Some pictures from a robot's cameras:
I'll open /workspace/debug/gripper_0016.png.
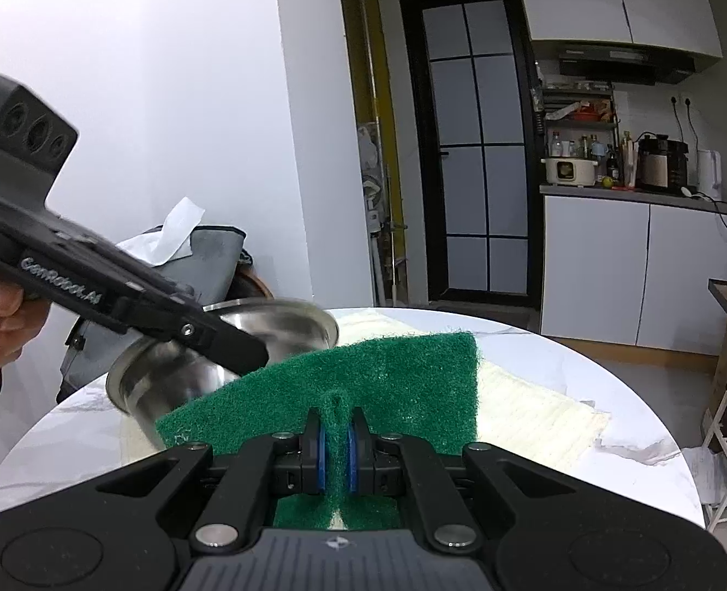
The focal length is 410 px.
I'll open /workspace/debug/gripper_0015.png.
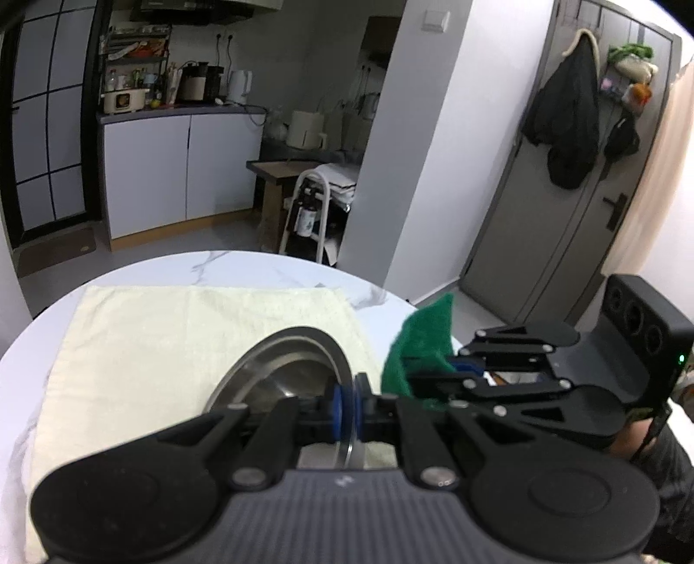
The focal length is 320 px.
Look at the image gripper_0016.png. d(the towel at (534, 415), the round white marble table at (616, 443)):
7.0cm
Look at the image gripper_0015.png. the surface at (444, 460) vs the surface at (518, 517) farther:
The surface at (444, 460)
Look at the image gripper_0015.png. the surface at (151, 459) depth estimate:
5.7cm
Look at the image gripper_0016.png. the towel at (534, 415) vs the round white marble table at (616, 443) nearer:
The round white marble table
